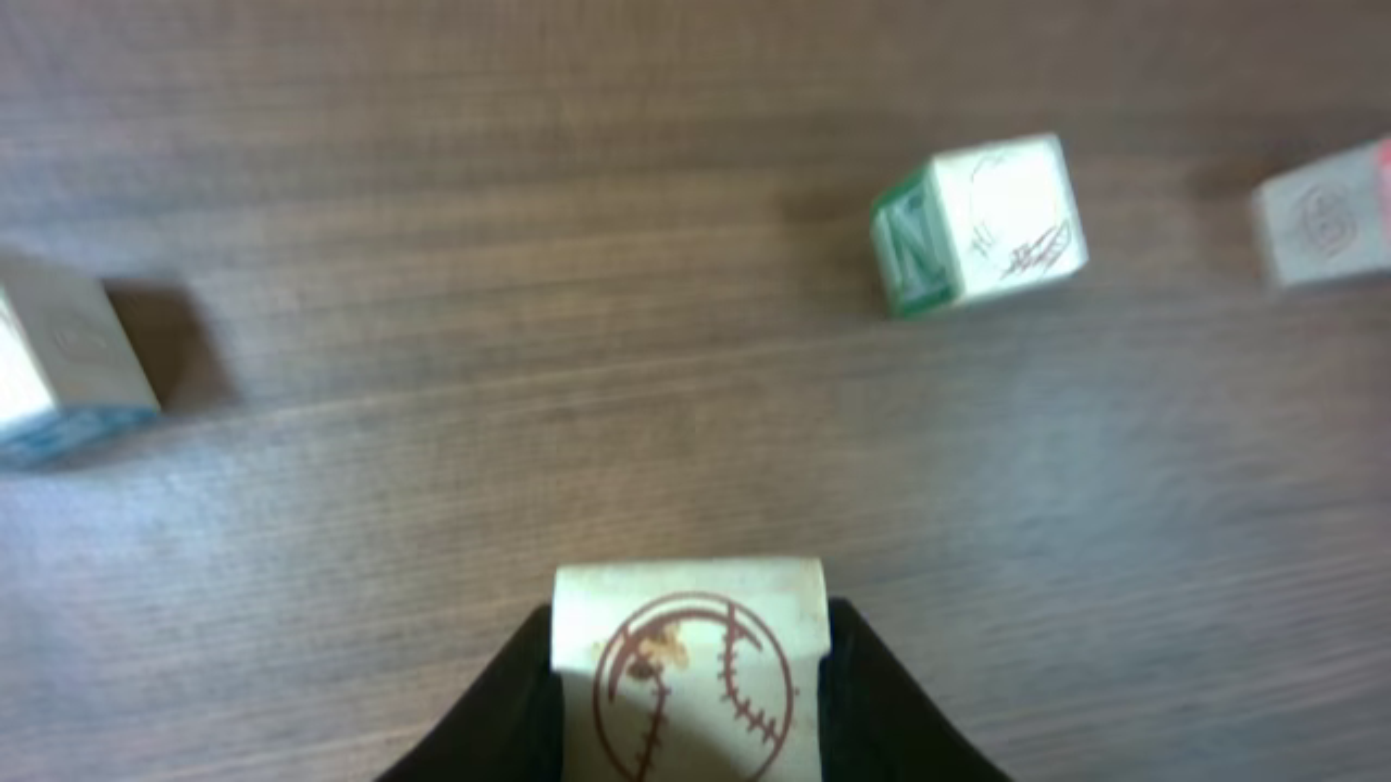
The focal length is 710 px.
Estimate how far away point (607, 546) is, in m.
0.160
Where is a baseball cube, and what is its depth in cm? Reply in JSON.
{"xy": [979, 226], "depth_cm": 14.8}
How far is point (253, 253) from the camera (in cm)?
15.0
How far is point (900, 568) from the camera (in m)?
0.172
